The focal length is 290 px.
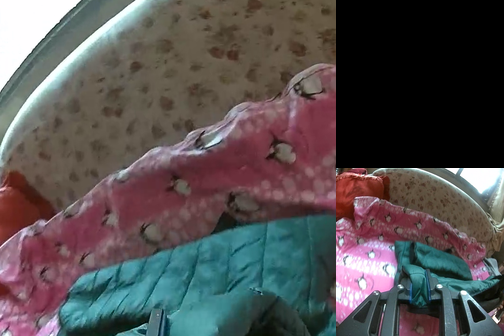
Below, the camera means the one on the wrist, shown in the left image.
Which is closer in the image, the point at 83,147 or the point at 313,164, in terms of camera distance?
the point at 313,164

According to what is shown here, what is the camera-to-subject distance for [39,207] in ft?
2.569

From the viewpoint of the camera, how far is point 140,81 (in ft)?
1.842

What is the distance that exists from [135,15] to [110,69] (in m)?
0.132

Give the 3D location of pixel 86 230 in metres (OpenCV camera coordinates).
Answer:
(-0.186, 0.136, 0.632)

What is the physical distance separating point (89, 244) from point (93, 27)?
70.5cm

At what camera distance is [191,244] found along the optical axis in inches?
15.84

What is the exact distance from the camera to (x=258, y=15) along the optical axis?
0.445m

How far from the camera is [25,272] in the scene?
665 millimetres

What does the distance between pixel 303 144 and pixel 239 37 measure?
0.219 metres

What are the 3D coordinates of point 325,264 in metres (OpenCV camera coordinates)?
(0.168, 0.094, 0.264)

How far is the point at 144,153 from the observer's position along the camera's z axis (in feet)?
1.882

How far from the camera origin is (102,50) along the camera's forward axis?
600 millimetres

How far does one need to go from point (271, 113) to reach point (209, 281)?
268 mm

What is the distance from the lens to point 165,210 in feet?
1.731

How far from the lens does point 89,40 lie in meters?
0.643

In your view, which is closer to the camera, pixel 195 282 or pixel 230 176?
pixel 195 282

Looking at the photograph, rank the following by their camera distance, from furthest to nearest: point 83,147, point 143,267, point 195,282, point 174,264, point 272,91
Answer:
point 83,147
point 272,91
point 143,267
point 174,264
point 195,282

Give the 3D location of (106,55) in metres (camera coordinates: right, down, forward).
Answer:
(-0.130, -0.251, 0.594)

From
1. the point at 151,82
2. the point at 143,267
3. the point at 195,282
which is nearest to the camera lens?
the point at 195,282

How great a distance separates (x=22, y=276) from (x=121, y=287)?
415 mm

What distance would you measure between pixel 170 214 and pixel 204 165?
11.6 cm

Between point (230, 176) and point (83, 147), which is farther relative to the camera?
point (83, 147)
